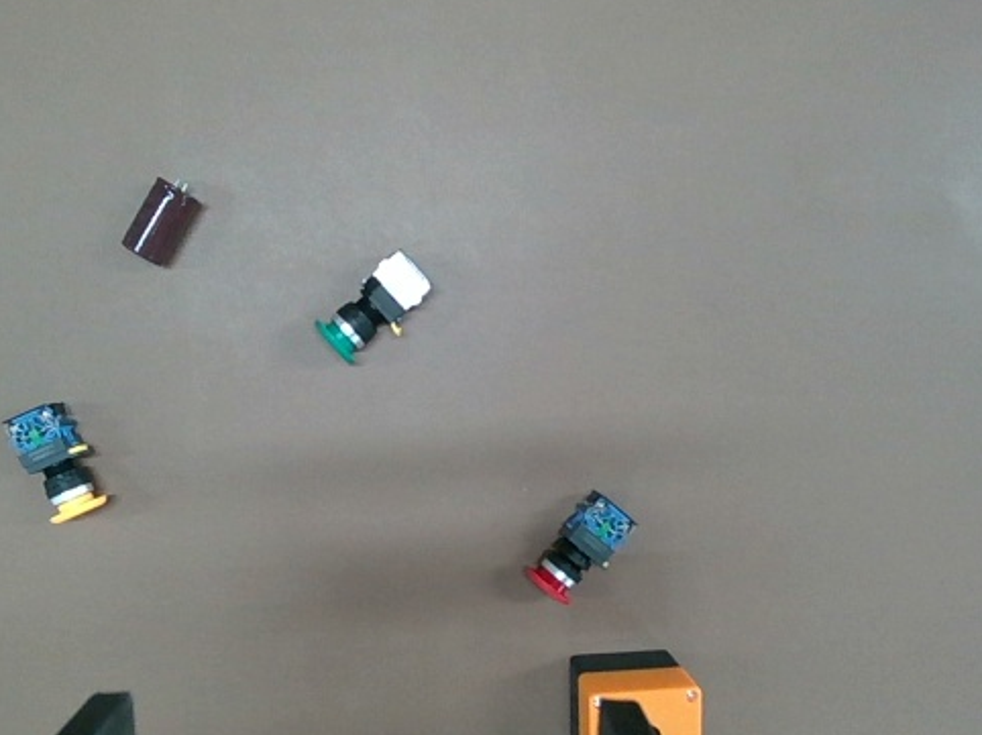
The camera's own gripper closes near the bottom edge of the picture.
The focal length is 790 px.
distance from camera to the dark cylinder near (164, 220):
51.2 cm
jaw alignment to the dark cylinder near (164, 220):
left 15.6 cm; up 15.4 cm
